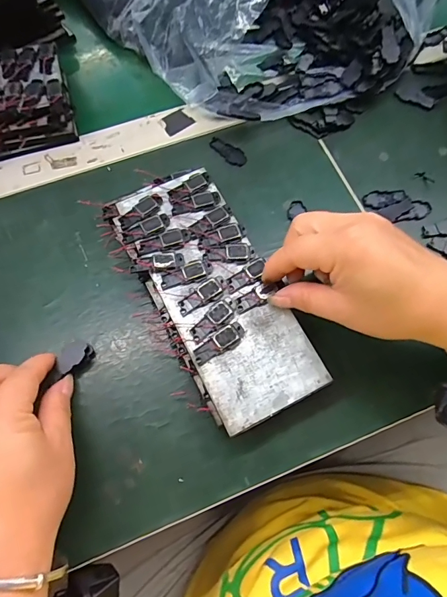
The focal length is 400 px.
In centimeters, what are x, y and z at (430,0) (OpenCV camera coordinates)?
(21.3, -30.7, 41.2)

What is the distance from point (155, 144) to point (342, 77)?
193mm

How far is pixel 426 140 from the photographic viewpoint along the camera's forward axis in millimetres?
379

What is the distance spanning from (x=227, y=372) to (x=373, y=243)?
0.409ft

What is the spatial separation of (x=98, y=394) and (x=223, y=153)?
236mm

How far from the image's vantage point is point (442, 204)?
350mm

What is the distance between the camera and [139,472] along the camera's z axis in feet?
0.901

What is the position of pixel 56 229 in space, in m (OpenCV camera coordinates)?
(-0.143, -0.059, 0.342)

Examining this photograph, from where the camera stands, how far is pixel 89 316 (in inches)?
12.42

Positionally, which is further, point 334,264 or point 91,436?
point 91,436

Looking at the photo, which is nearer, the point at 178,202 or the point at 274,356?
the point at 274,356

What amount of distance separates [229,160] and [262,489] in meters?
0.343

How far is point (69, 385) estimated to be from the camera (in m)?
0.286

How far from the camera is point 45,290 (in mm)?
324

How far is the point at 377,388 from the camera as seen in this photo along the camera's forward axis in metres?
0.289

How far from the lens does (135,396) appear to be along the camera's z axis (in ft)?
0.964

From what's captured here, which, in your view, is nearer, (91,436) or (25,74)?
(91,436)

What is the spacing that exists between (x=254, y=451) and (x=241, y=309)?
0.099 meters

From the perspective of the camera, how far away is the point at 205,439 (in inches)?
11.18

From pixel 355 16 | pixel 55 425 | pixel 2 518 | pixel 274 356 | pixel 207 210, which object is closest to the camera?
pixel 2 518

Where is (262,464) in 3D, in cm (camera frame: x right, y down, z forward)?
(2.7, 11.5, 27.7)

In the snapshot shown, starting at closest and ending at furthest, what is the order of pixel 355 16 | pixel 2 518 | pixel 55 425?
pixel 2 518 < pixel 55 425 < pixel 355 16

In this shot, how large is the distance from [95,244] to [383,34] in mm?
338
